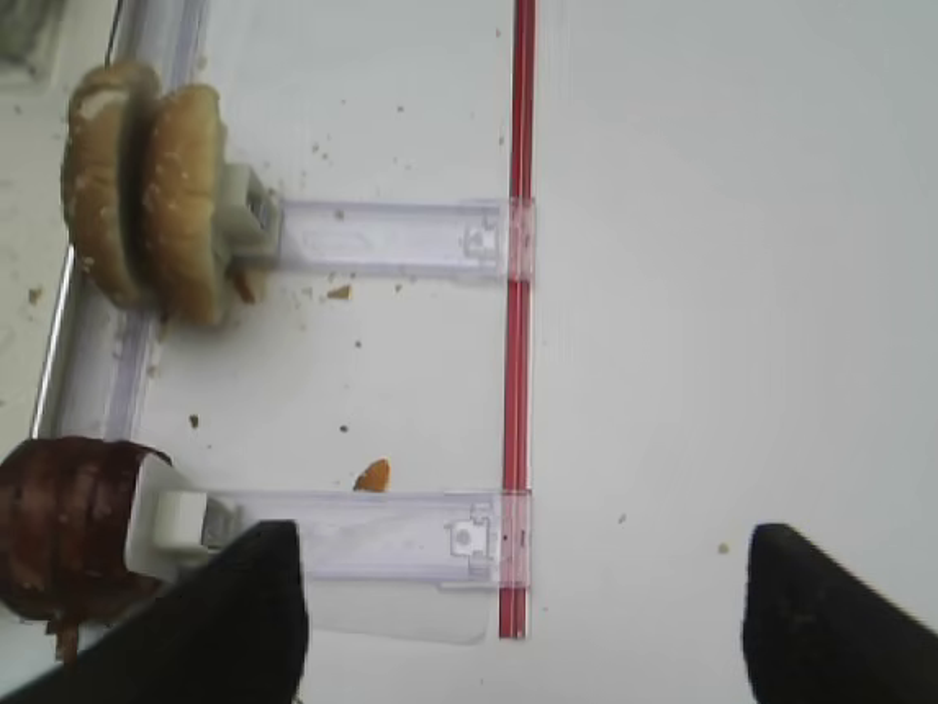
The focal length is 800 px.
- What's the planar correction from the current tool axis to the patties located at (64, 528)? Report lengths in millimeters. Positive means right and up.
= -146, -68
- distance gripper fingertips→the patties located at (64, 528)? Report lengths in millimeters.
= 201
